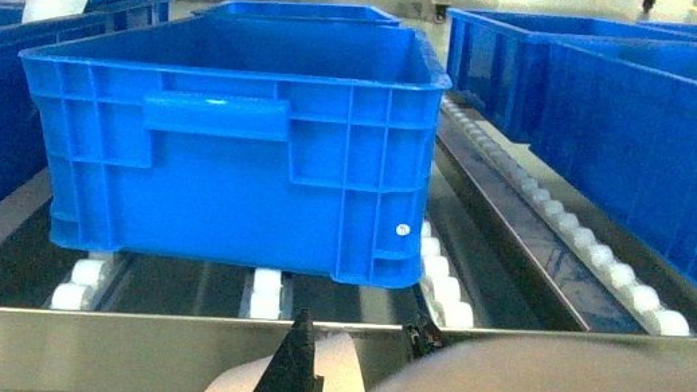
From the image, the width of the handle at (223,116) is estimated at 2.6 centimetres.
